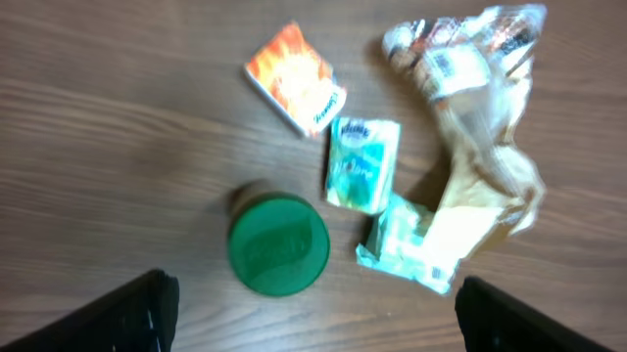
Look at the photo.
Weighing the green wipes packet at (364, 138) against the green-lidded jar for camera distance, the nearer is the green-lidded jar.
The width of the green-lidded jar is 66 millimeters.
A gripper closing on the green wipes packet at (364, 138) needs an opening of about 54 millimeters.
